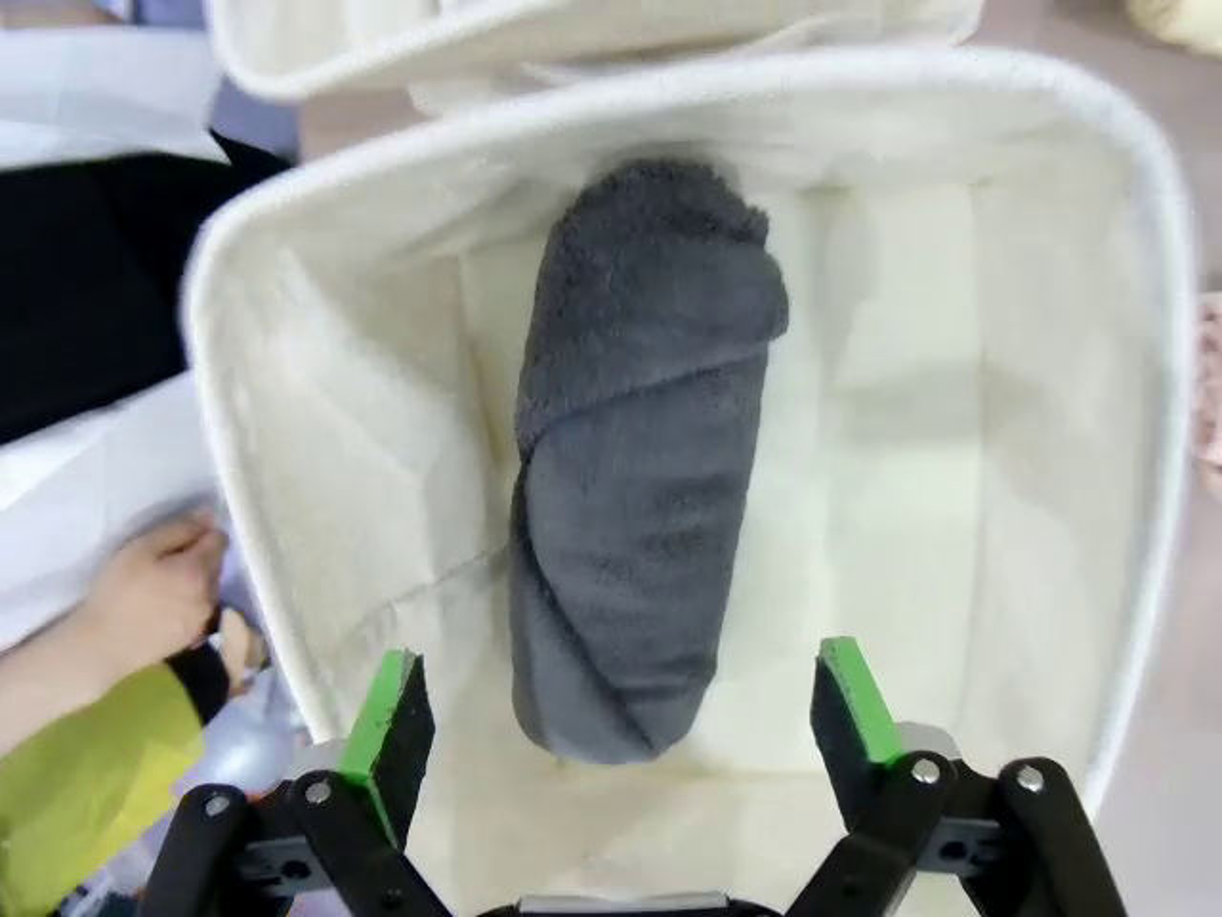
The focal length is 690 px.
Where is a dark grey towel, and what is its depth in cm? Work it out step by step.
Location: (640, 461)
Edges: (519, 440), (748, 480)
Span in the image = sqrt((748 - 519)^2 + (480 - 440)^2) = 232 px
Real span: about 7.2 cm
Depth = focal length * real span / span in the image = 690 * 7.2 / 232 = 21.4 cm
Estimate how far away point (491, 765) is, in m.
0.280
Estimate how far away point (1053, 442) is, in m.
0.175
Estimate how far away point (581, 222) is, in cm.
18.6
